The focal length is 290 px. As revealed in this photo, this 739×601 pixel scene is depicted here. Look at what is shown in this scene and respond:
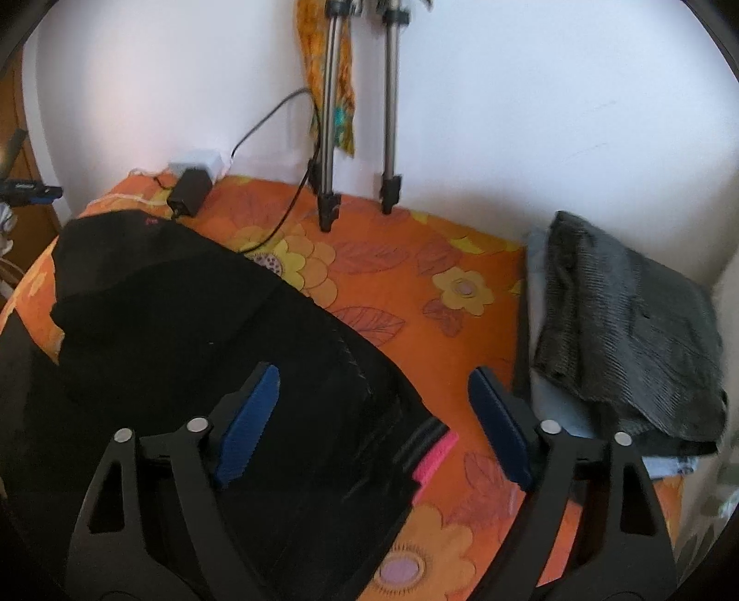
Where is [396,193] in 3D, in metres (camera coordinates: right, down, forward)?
(0.030, -0.120, 0.330)

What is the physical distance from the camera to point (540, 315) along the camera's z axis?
205mm

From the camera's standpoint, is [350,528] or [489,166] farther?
[489,166]

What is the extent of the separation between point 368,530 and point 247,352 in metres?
0.153

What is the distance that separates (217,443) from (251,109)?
395 mm

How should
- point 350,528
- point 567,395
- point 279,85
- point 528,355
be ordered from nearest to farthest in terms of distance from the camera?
point 350,528
point 567,395
point 528,355
point 279,85

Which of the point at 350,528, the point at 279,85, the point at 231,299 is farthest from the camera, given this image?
the point at 279,85

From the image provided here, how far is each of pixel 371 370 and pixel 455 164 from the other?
237 mm

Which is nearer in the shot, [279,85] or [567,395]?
[567,395]

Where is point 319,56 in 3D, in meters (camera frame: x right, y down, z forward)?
(-0.052, -0.235, 0.207)

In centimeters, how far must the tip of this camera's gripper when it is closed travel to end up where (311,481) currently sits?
9.0

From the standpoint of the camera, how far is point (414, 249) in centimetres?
31.6

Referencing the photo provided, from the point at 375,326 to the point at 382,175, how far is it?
7.24 inches

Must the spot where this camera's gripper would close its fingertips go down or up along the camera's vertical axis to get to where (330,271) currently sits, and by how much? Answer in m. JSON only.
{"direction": "up", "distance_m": 0.058}

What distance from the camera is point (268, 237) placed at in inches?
12.26

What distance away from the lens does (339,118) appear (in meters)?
0.270

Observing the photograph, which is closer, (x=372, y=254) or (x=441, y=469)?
(x=441, y=469)

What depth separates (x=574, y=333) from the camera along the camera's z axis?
15.7cm

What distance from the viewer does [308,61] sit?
0.215 meters

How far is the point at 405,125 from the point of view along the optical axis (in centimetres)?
27.4

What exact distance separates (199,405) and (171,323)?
0.264 ft

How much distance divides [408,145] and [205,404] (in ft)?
1.048

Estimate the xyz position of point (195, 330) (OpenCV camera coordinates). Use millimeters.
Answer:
(-148, 32, 205)

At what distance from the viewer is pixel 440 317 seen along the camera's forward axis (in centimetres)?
25.6

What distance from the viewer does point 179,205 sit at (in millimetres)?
315

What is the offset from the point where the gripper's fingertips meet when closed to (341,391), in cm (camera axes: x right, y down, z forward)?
(-2.2, 3.2, 5.8)

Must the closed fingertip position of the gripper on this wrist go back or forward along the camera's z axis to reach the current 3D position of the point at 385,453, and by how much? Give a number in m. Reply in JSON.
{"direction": "forward", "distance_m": 0.032}
